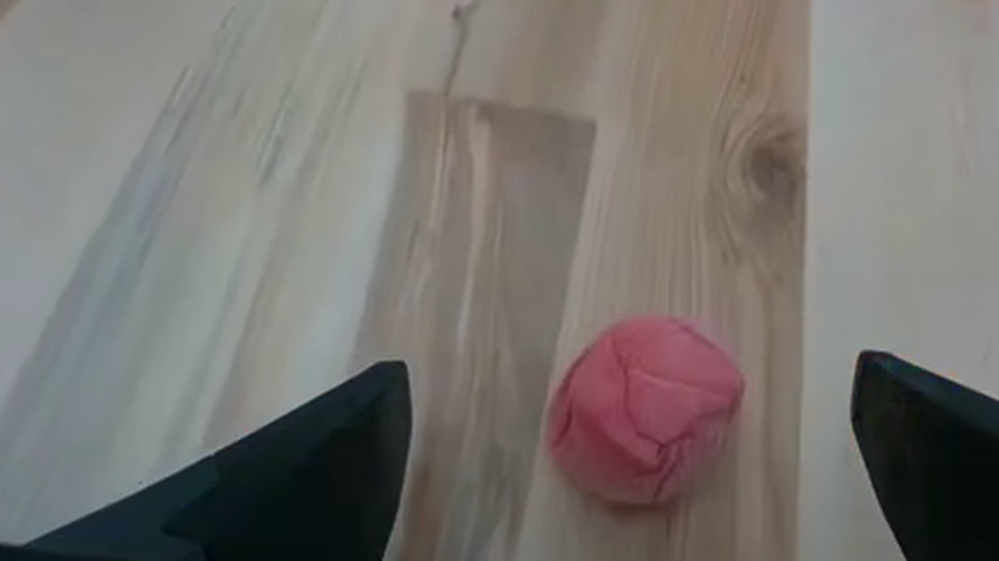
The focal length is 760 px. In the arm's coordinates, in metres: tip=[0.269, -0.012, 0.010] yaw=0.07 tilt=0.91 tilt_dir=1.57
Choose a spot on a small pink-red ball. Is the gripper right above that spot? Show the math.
Small pink-red ball: at (646, 408)
Spot straight below the gripper: (628, 390)
Offset right in the image ~ 0.002 m
Offset up in the image ~ -0.004 m
Image right, in the arm's axes = (cos(yaw), sin(yaw)) = (cos(0.07), sin(0.07)) = (0.998, 0.070)
Image up, in the arm's axes = (-sin(yaw), cos(yaw)) = (-0.070, 0.998)
Move = offset right * image right + offset up * image up = 0.002 * (0.998, 0.070) + (-0.004) * (-0.070, 0.998) = (0.002, -0.004) m
Target = tip + move = (0.269, -0.012) + (0.002, -0.004) = (0.271, -0.016) m
Length of the move = sqrt(0.002**2 + (-0.004)**2) = 0.004 m
Lined up (within 0.02 m)? 0.004 < 0.02, so yes
